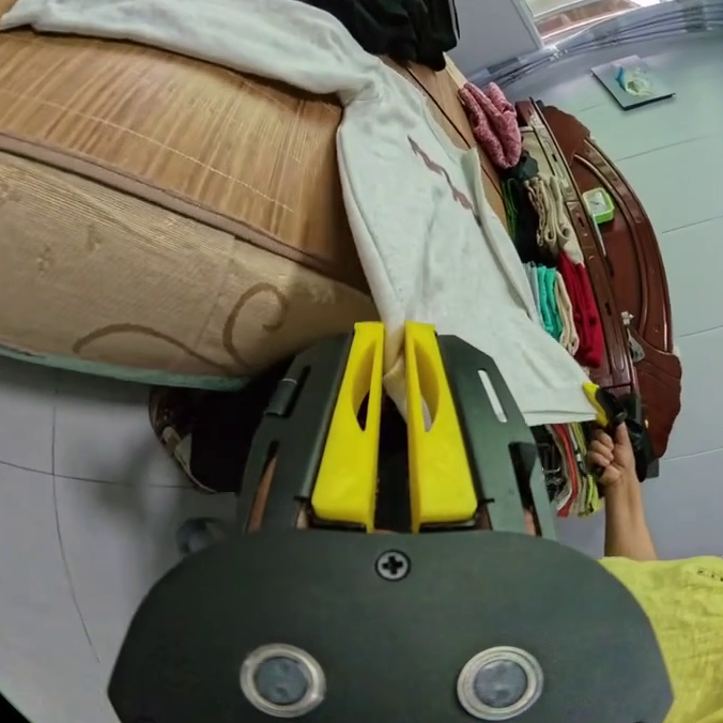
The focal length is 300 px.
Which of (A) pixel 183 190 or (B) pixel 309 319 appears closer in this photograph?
(A) pixel 183 190

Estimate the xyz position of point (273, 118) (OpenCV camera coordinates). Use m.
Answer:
(-0.128, -0.320, 0.316)

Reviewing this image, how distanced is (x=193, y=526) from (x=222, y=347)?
0.79 meters

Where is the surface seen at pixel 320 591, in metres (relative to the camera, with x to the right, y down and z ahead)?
(-0.009, 0.044, 0.048)

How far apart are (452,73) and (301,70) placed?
1752 mm

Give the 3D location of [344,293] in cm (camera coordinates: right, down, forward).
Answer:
(-2.1, -8.4, 37.1)

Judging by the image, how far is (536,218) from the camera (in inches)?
46.36

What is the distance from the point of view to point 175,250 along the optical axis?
9.32 inches

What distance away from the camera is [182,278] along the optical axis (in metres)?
0.25

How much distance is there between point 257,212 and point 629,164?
2.75 metres

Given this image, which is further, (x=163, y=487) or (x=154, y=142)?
(x=163, y=487)

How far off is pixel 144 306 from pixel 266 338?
0.14m

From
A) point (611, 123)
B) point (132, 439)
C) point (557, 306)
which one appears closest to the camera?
point (132, 439)

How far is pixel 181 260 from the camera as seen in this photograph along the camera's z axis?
0.24 metres

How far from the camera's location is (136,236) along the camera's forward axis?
0.21m

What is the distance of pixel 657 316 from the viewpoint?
126.8cm

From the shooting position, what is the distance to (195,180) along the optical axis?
23.8 cm

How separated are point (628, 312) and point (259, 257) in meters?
2.09

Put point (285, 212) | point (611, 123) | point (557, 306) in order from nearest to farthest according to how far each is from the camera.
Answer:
1. point (285, 212)
2. point (557, 306)
3. point (611, 123)

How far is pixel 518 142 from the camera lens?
1.17 meters

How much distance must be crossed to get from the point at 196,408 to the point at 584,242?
217.4 cm

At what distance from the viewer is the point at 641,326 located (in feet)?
4.38

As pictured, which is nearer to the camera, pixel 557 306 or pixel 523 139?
pixel 557 306
